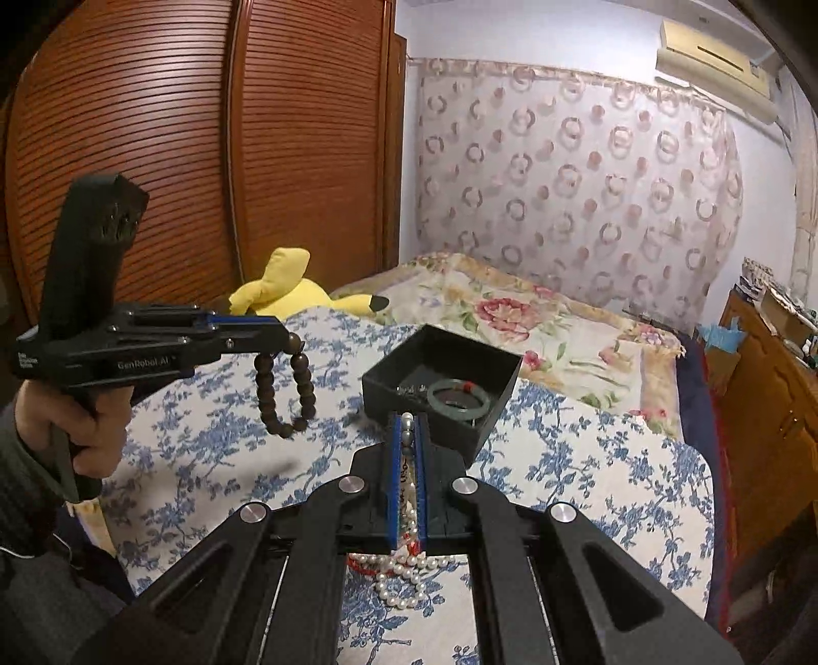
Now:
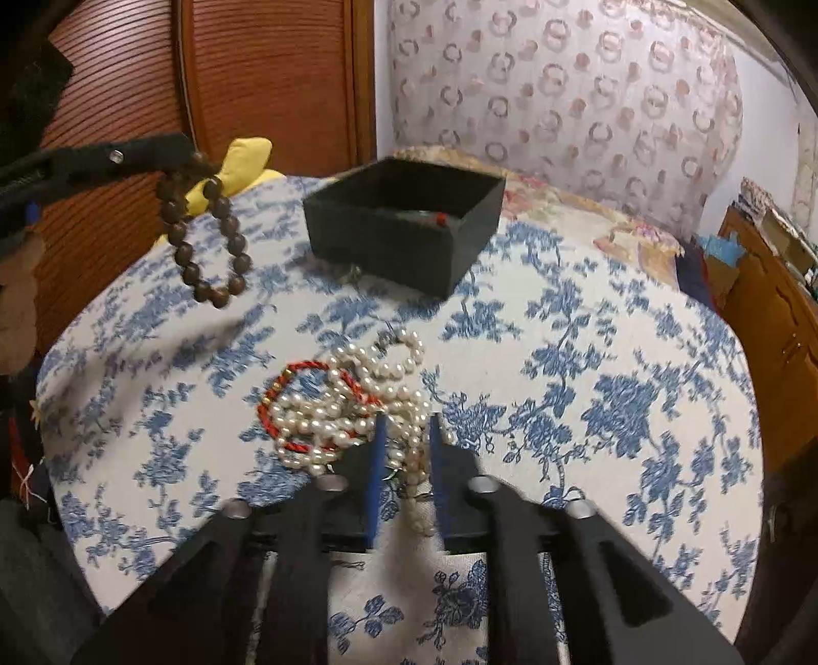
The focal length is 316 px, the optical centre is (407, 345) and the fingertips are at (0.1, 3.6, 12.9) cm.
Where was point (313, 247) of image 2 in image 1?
[366, 408]
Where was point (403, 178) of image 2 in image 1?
[439, 345]
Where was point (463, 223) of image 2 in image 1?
[488, 416]
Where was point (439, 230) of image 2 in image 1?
[470, 427]
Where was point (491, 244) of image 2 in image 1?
[505, 411]
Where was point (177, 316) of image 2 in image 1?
[248, 450]
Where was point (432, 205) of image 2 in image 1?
[463, 372]
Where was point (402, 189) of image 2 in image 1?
[436, 353]
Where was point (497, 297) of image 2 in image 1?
[507, 464]
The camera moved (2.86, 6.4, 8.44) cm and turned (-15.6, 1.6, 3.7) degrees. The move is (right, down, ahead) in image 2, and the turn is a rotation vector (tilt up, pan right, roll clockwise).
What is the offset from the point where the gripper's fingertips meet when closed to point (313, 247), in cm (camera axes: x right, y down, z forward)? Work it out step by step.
Same point in image 1: (366, 408)
Lens distortion: too large to triangulate
Estimated depth ≈ 25.2 cm
Right of the camera ≈ -8.0 cm
Down from the camera ≈ -8.3 cm
From the fingertips = (right, down, depth) - fingertips = (-8.0, -8.3, 25.2) - (0.1, 3.6, 12.9) = (-8.1, -11.9, 12.3) cm
Would the fingertips close on that exact spot? no
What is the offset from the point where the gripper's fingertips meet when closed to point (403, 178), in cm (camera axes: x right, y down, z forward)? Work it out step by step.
Same point in image 1: (439, 345)
Lens distortion: too large to triangulate
Estimated depth ≈ 29.3 cm
Right of the camera ≈ -0.4 cm
Down from the camera ≈ -17.1 cm
From the fingertips = (right, down, depth) - fingertips = (-0.4, -17.1, 29.3) - (0.1, 3.6, 12.9) = (-0.5, -20.7, 16.4) cm
Would the fingertips close on that exact spot? no
